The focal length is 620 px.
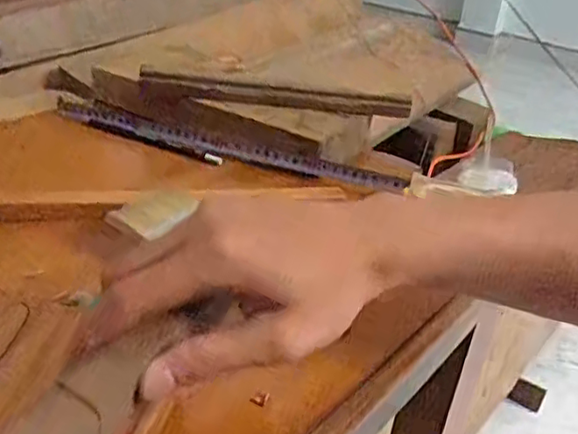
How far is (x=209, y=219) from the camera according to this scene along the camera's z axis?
0.914ft

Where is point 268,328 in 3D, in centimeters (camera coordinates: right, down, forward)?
(-0.9, 4.8, 26.7)

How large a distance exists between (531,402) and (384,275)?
1.103 metres

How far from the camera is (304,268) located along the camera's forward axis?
282 mm

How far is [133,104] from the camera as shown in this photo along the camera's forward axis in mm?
651

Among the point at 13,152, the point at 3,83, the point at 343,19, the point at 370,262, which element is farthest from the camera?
the point at 343,19

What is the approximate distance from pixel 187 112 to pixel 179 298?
15.13 inches

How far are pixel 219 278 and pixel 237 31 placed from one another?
138.3 cm

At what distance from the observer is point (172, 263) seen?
0.867 ft

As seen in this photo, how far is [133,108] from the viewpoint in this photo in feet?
2.145

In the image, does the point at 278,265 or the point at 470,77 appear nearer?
the point at 278,265

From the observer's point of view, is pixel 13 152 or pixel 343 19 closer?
pixel 13 152

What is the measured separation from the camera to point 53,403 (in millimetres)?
255

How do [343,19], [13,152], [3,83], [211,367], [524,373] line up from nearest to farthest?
[211,367] → [13,152] → [3,83] → [524,373] → [343,19]

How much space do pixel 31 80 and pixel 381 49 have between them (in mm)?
784

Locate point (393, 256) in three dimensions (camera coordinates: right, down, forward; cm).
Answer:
(5.2, 2.0, 30.6)

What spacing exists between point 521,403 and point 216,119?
967mm

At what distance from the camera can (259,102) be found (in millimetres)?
631

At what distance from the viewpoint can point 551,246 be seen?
34.5cm

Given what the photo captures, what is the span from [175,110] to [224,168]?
0.079m

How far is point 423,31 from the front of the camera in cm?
149.4

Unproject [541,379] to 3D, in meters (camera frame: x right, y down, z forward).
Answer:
(0.503, 0.324, 1.230)

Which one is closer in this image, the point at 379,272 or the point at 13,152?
the point at 379,272
